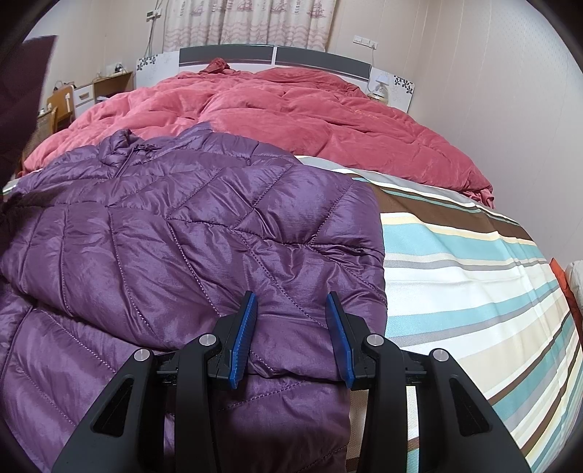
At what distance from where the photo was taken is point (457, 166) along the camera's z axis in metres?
0.532

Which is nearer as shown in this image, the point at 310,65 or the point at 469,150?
the point at 469,150

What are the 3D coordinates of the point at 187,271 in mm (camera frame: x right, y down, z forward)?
(-57, 15, 114)

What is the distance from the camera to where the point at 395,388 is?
51 mm

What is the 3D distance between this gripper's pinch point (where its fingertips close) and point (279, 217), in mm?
59

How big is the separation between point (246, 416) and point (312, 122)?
1.883 feet

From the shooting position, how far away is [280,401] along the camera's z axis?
0.082 metres

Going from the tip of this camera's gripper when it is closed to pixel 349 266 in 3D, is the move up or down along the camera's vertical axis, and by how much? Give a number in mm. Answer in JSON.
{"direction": "up", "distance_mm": 24}

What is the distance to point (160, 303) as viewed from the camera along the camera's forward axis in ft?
0.315

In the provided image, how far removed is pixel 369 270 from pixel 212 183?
130 millimetres

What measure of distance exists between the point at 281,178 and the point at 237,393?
5.78 inches

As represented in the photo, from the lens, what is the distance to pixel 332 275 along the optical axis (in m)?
0.126

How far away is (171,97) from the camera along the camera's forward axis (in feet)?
1.709

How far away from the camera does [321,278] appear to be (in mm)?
123

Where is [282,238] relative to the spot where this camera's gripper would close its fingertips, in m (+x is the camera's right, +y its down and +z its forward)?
(-0.007, -0.040, 0.012)

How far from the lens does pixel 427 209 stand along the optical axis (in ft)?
0.885

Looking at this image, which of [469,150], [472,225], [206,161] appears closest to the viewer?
[206,161]

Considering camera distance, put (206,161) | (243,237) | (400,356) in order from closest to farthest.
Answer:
1. (400,356)
2. (243,237)
3. (206,161)

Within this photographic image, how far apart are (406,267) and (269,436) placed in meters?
0.170

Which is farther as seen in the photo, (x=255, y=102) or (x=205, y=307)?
(x=255, y=102)

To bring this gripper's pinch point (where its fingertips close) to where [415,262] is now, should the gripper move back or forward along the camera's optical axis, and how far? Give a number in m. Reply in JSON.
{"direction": "forward", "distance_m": 0.061}

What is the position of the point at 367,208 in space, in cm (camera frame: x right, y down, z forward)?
(5.6, -2.7, 16.1)

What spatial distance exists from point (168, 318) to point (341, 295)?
0.090 metres

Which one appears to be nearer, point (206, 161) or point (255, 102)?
point (206, 161)

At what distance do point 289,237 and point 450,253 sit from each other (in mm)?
191

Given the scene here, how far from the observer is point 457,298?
166 mm

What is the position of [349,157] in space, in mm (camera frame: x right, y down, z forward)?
(126, -194, 466)
